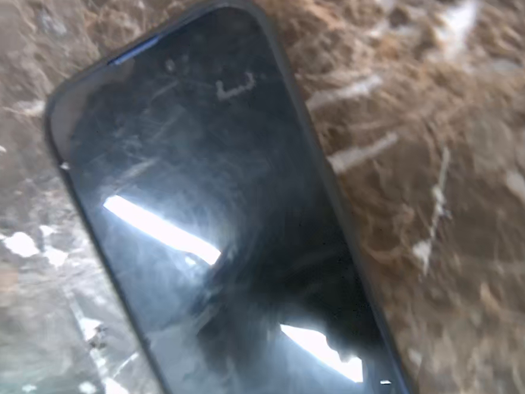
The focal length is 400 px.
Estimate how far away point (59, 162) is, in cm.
11.8
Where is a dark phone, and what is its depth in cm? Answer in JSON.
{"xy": [238, 266], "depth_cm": 11.4}
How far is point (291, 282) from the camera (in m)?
0.113
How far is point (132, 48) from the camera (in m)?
0.107
